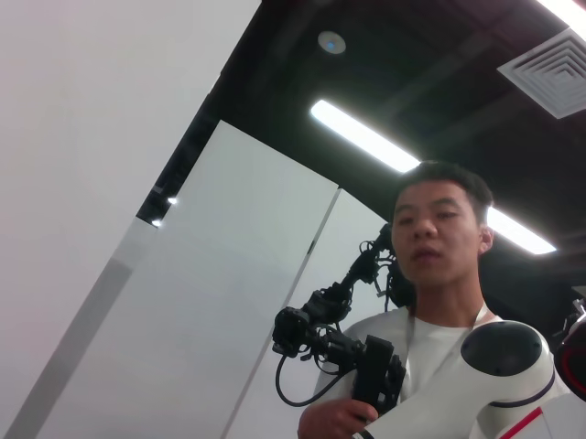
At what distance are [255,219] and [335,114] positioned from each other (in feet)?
8.187

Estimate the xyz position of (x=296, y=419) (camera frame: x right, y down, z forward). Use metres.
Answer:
(0.022, 0.488, 1.387)

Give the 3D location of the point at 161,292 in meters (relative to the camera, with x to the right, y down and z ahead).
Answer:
(-0.295, 0.164, 1.314)

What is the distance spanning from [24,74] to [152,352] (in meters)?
0.727

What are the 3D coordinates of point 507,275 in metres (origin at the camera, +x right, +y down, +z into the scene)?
(2.087, 0.505, 5.319)

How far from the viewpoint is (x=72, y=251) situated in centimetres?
74.1

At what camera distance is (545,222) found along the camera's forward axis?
434.9 cm

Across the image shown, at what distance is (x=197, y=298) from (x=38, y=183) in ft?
2.157

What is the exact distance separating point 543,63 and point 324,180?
194.8cm

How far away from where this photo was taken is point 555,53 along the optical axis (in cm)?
280.0

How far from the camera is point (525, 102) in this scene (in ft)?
10.997

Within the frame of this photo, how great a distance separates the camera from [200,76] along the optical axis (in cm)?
85.1

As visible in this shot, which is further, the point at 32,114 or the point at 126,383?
the point at 126,383

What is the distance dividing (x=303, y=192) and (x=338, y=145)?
3.390 meters

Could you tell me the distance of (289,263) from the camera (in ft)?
4.741

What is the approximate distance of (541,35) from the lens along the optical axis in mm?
2865

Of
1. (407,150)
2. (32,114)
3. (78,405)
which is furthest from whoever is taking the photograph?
(407,150)

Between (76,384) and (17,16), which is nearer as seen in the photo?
(17,16)

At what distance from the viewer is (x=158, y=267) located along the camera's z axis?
1.325 m

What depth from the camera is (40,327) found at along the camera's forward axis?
2.343ft

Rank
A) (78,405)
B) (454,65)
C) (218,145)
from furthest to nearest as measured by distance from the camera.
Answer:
(454,65), (218,145), (78,405)

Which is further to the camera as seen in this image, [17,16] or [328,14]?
[328,14]

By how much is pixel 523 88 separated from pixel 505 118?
18.91 inches
